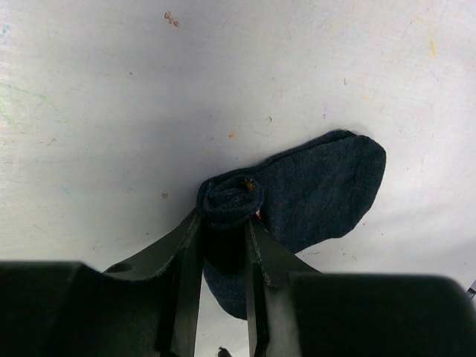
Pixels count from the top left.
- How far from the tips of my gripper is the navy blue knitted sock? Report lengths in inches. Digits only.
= 2.4
